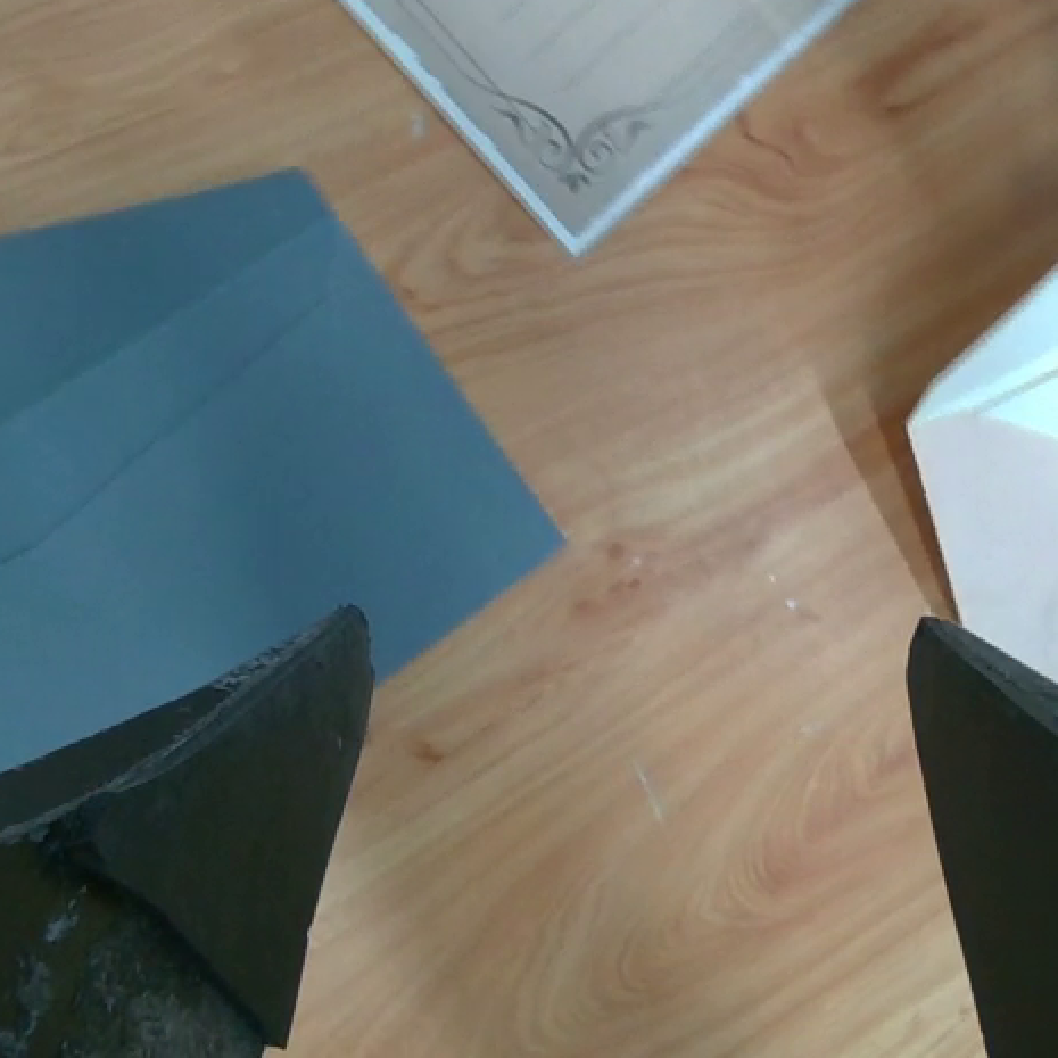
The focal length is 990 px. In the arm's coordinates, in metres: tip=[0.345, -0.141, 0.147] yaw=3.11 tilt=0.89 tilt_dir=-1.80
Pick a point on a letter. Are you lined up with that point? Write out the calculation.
Letter: pixel (620, 46)
Where the gripper would land if it went straight down: (528, 570)
Offset right in the image ≈ 0.023 m
Offset up in the image ≈ 0.149 m
Image right, in the arm's axes = (cos(yaw), sin(yaw)) = (cos(3.11), sin(3.11)) = (-1.000, 0.032)
Image up, in the arm's axes = (-sin(yaw), cos(yaw)) = (-0.032, -1.000)
Move = offset right · image right + offset up · image up = 0.023 · (-1.000, 0.032) + 0.149 · (-0.032, -1.000) = (-0.028, -0.148) m
Target = tip + move = (0.345, -0.141) + (-0.028, -0.148) = (0.317, -0.289) m
Length of the move = √((-0.028)² + (-0.148)²) = 0.151 m
Lined up (within 0.02 m)? 0.151 ≥ 0.02, so no
